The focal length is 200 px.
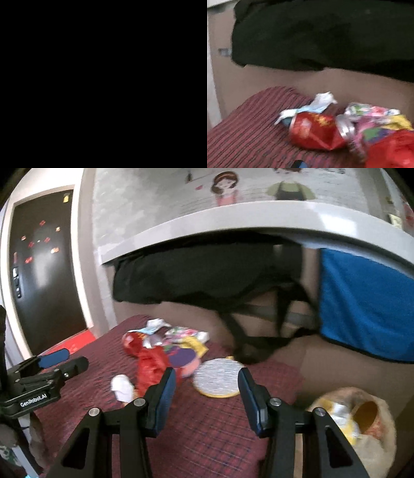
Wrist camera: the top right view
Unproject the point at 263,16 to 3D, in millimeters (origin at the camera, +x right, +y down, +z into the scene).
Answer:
(-127, -174, 481)

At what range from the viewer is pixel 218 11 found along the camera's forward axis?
2.034 ft

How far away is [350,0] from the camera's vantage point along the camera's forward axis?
378 millimetres

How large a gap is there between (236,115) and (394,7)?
1.353 feet

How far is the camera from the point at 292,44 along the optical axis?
1.510 feet

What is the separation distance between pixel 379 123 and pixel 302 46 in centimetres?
24.6

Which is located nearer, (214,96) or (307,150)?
(307,150)

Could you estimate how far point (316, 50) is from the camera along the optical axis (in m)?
0.44

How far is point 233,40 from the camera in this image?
52.0cm

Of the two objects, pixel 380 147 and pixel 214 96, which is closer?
pixel 380 147

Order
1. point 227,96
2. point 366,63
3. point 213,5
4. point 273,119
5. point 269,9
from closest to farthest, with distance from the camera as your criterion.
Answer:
point 366,63, point 273,119, point 269,9, point 213,5, point 227,96

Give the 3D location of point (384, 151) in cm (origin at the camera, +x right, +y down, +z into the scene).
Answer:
(8.7, 8.1, 21.3)

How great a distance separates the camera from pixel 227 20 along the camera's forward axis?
1.973ft

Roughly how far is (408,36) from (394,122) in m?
0.16

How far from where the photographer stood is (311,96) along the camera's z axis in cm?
51.2

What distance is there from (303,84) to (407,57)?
0.899 ft

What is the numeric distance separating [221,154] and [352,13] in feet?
1.20

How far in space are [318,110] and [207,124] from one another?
0.57 meters

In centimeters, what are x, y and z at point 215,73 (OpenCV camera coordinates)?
(-38.6, -5.1, 72.7)

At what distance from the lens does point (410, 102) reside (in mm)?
380

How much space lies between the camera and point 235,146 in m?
0.34

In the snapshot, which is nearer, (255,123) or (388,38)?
(388,38)

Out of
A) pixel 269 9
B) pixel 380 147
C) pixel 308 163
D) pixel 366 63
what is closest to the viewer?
pixel 380 147
